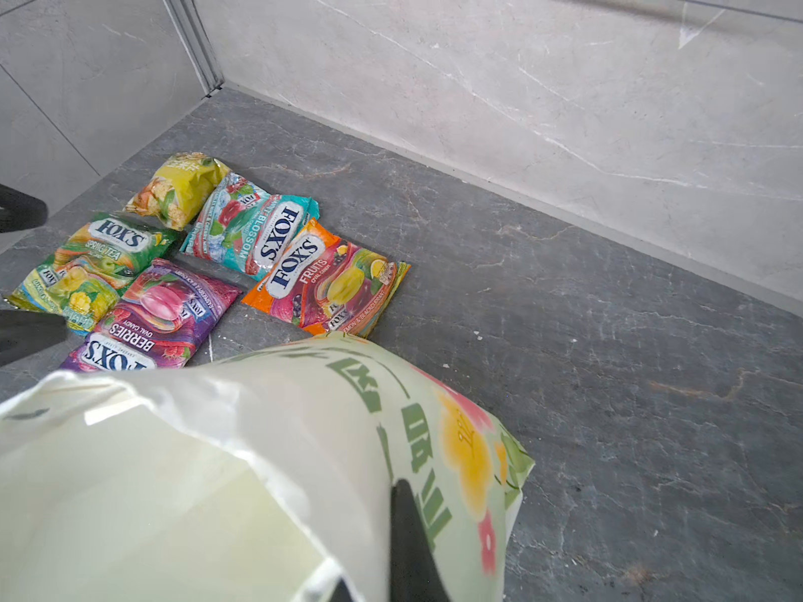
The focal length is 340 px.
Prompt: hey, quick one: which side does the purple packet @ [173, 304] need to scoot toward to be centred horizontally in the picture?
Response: Right.

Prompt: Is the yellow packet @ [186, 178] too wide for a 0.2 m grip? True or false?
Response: False.

